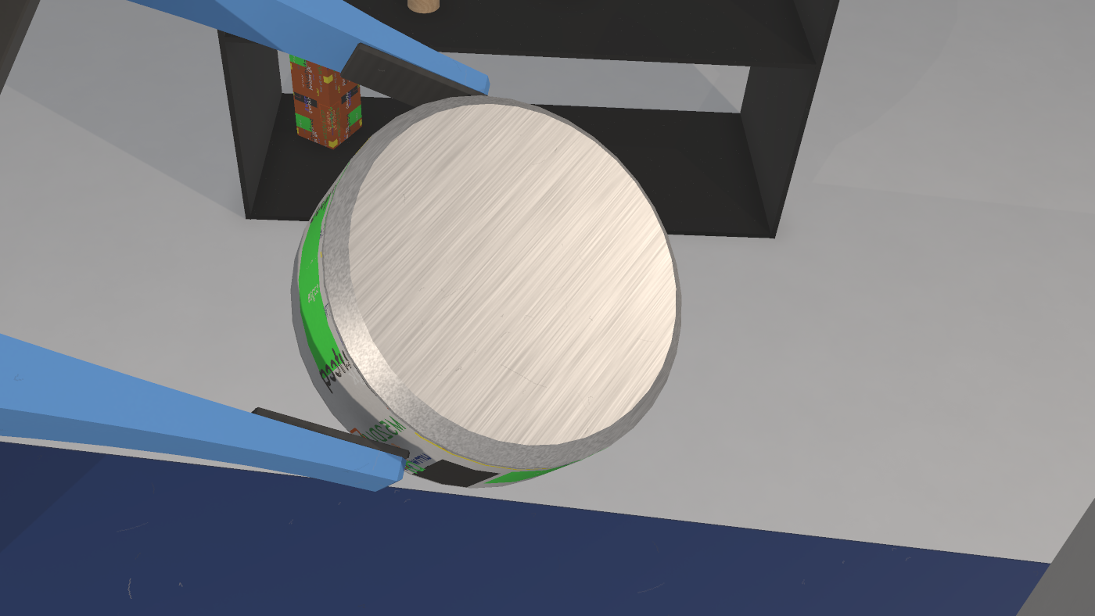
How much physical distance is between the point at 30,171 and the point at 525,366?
1.554 metres

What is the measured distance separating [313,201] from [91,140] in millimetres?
362

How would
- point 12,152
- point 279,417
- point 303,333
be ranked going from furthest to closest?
1. point 12,152
2. point 303,333
3. point 279,417

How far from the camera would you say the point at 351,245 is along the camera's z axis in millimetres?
227

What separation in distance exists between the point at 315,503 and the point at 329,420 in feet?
2.935

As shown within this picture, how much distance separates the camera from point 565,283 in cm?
24.7

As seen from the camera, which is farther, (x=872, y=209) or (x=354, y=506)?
(x=872, y=209)

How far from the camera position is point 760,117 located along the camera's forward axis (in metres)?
1.677

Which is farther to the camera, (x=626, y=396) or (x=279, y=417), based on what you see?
(x=626, y=396)

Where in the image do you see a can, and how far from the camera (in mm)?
(486, 293), 237 mm

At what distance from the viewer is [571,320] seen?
0.245m

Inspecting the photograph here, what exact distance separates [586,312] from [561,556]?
7.77 inches

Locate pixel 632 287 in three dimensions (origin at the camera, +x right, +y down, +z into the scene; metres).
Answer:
(0.019, -0.005, 0.254)

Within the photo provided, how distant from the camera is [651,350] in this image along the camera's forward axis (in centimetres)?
25.2

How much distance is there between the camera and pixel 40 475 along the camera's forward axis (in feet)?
1.418

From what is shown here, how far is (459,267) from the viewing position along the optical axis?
23.6 centimetres

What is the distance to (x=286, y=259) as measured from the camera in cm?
150.1

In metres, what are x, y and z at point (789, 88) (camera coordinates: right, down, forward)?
(0.325, -0.295, 1.525)
